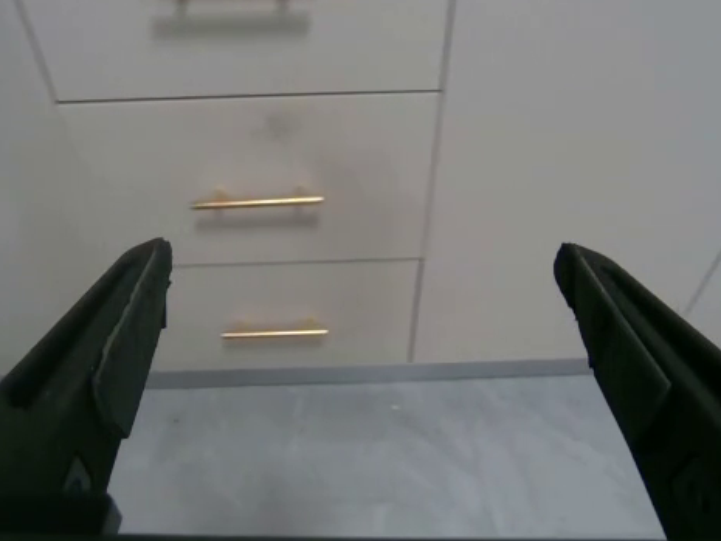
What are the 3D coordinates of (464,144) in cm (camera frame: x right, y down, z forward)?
(12.1, -14.9, 60.8)

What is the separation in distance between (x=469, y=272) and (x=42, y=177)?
1.880 ft

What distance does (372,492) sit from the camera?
2.495ft

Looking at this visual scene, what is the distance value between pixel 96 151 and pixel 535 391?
760 mm

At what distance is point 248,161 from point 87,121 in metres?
0.181

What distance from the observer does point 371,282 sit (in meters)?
0.748

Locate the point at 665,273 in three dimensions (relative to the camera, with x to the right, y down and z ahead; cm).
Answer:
(45.2, 0.4, 78.1)

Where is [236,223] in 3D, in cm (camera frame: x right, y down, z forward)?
(-16.3, -6.1, 65.5)

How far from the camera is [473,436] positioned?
0.825 m

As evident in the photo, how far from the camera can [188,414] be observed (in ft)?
2.724

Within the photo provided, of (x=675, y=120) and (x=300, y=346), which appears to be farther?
(x=300, y=346)

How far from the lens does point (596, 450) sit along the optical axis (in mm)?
817

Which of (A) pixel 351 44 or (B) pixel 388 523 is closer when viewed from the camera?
(A) pixel 351 44

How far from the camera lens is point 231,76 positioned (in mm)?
527

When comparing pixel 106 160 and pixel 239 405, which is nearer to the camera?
pixel 106 160

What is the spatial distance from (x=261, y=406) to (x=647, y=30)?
28.77 inches

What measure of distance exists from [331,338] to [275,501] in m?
0.259

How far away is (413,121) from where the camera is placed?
582mm

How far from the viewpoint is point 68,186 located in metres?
0.596

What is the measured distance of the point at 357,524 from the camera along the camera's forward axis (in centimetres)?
72.9

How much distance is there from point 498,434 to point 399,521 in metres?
0.214
